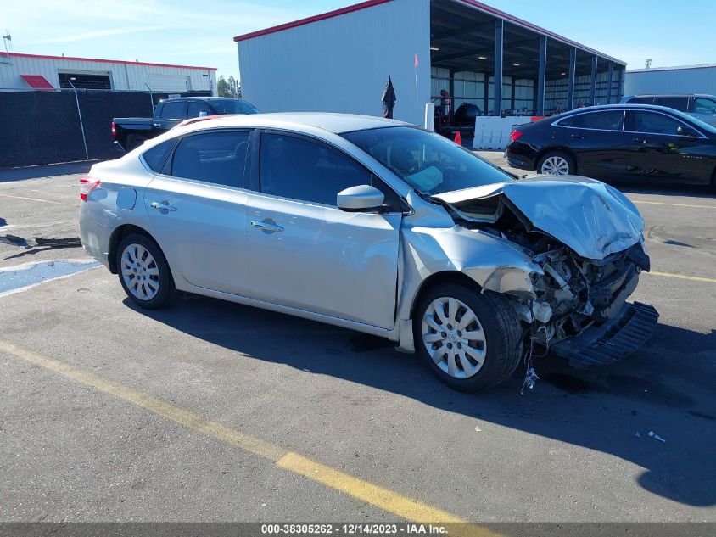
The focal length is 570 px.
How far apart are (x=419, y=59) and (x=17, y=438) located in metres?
20.8

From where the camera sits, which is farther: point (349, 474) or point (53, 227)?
point (53, 227)

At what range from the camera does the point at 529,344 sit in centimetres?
369

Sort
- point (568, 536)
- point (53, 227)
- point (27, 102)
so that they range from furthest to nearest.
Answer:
1. point (27, 102)
2. point (53, 227)
3. point (568, 536)

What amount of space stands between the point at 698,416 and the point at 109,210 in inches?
193

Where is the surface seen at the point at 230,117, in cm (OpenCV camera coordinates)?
(-116, -137, 514)

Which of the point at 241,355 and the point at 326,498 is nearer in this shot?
the point at 326,498

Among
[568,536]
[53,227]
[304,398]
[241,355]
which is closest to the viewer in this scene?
[568,536]

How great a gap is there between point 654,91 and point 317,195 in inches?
2144

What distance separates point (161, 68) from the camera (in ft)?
142

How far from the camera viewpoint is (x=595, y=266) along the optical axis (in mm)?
3921

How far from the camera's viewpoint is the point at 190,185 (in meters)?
4.82

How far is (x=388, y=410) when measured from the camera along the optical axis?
3.53m

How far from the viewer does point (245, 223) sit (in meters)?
4.38

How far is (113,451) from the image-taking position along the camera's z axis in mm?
3149

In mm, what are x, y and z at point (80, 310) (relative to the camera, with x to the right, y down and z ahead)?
(-2654, 397, 5428)

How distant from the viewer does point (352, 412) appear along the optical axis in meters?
3.51

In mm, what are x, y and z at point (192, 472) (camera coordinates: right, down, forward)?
(-863, 1064, 2956)

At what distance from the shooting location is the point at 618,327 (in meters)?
4.00

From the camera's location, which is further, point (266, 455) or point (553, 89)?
point (553, 89)

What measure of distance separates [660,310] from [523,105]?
49.9 meters

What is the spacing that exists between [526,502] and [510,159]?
32.8ft

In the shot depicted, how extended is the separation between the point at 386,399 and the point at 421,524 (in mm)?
1150
